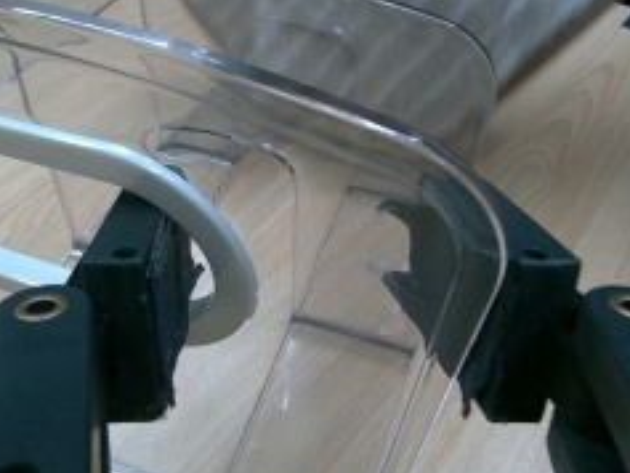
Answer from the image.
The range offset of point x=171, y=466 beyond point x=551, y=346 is 9.6 cm.
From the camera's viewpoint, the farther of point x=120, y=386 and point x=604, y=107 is point x=604, y=107.
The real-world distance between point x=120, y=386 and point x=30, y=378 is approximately 2.4 cm.
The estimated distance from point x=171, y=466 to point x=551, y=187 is 21.6 cm.
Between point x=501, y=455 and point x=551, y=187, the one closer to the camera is point x=501, y=455.
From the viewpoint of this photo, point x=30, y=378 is 6.0 cm away.
